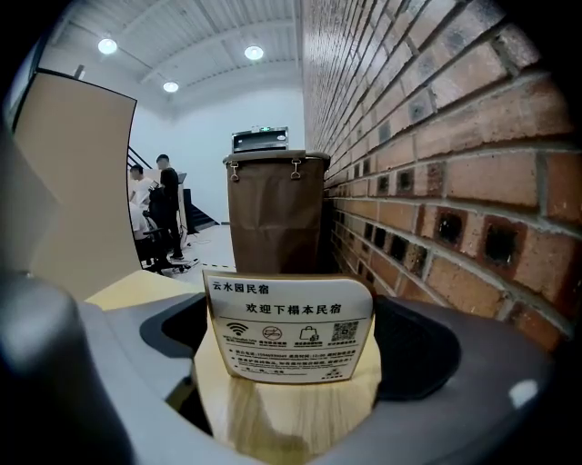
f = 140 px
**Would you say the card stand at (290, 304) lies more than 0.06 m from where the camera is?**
Yep.

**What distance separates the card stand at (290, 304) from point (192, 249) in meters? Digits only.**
2.841

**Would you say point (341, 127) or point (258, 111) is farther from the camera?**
point (258, 111)

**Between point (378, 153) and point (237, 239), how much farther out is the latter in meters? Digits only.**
0.263

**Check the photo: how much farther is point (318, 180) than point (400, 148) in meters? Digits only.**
0.266

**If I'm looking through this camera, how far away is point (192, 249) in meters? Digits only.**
2.222

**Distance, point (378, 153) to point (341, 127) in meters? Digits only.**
0.362

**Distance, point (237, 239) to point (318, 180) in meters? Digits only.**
0.386

